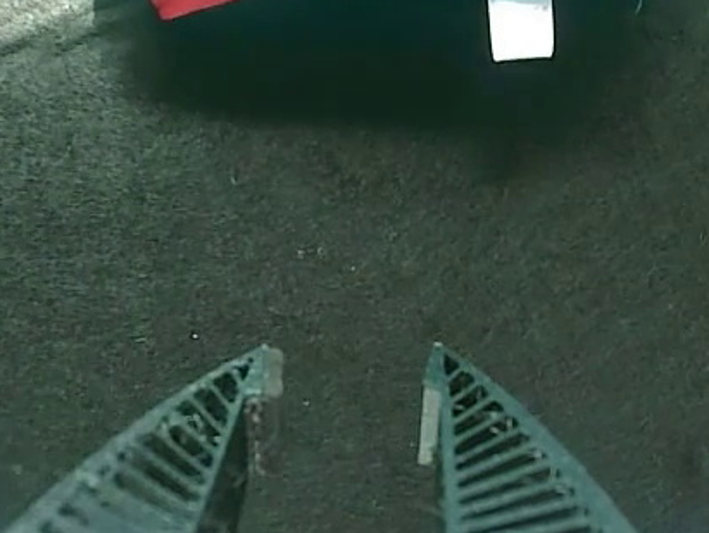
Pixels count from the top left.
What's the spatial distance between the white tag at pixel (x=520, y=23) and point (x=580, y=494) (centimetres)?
Roughly 11.8 centimetres.
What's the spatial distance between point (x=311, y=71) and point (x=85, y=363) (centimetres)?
Roughly 10.6 centimetres.
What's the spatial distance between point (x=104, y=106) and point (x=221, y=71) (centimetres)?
Roughly 3.4 centimetres.
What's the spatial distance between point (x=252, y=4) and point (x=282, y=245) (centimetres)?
Roughly 6.9 centimetres.
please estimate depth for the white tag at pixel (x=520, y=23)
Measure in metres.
Close to 0.182 metres.
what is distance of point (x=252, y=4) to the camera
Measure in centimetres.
Looks like 22.1 centimetres.
